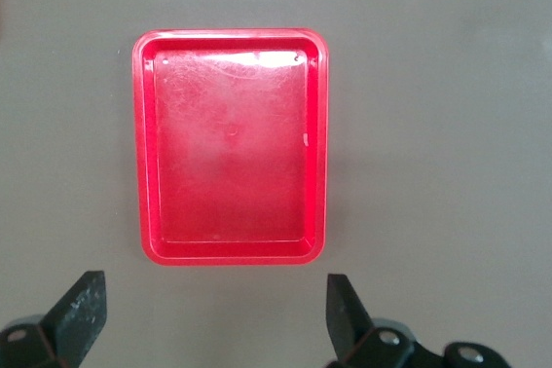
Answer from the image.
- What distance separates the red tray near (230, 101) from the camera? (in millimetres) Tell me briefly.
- The depth at the red tray near (230, 101) is 544mm.
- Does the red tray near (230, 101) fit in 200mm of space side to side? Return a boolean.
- false
